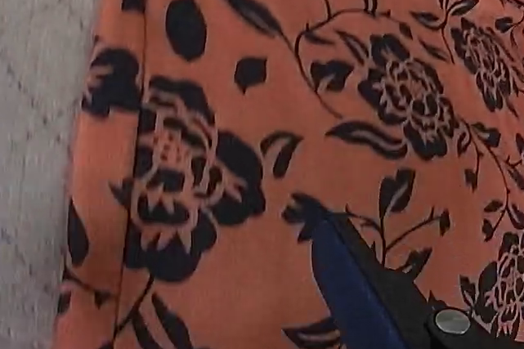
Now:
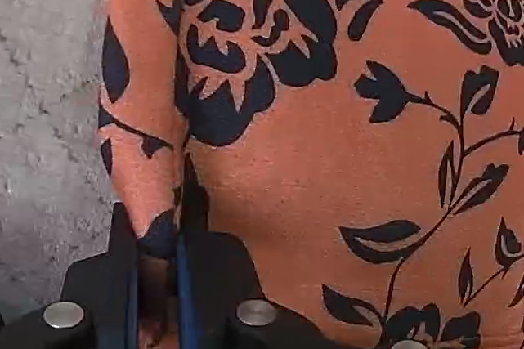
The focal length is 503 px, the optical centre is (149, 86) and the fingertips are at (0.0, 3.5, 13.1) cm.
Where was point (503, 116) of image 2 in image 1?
[422, 207]
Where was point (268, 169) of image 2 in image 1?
[216, 294]
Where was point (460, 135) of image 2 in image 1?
[381, 235]
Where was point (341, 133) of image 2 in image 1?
[275, 255]
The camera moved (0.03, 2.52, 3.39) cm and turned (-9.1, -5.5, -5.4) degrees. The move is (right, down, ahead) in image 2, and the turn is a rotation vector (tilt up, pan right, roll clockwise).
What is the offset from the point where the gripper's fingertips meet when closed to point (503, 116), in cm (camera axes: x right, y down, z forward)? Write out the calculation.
Same point in image 1: (422, 207)
Lens distortion: too large to triangulate
Depth ≈ 16.4 cm
Right of the camera ≈ 14.1 cm
Down from the camera ≈ 1.2 cm
From the fingertips = (right, down, depth) - fingertips = (14.1, 1.2, 16.4) - (0.0, 3.5, 13.1) = (14.1, -2.3, 3.3) cm
Would closing now pinch that exact spot? no
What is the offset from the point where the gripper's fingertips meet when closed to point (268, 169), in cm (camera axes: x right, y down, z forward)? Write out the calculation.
Same point in image 1: (216, 294)
Lens distortion: too large to triangulate
Depth ≈ 12.9 cm
Right of the camera ≈ 3.2 cm
Down from the camera ≈ 2.2 cm
From the fingertips = (right, down, depth) - fingertips = (3.2, 2.2, 12.9) - (0.0, 3.5, 13.1) = (3.2, -1.3, -0.2) cm
Would closing now pinch that exact spot? maybe
